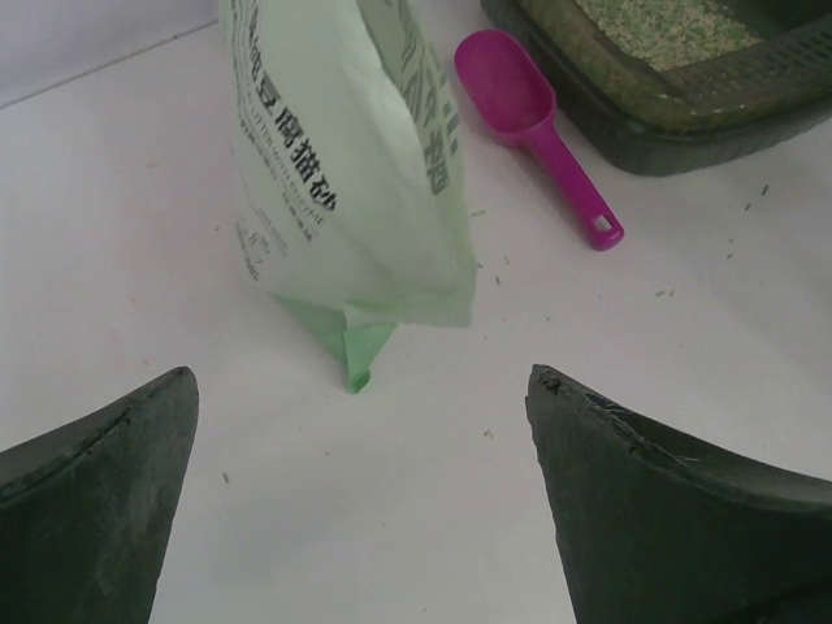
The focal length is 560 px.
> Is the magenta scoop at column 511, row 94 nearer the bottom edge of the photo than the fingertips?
no
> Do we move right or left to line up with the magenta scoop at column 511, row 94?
right
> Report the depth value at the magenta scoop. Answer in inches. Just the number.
18.6
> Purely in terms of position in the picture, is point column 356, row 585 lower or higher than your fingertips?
lower
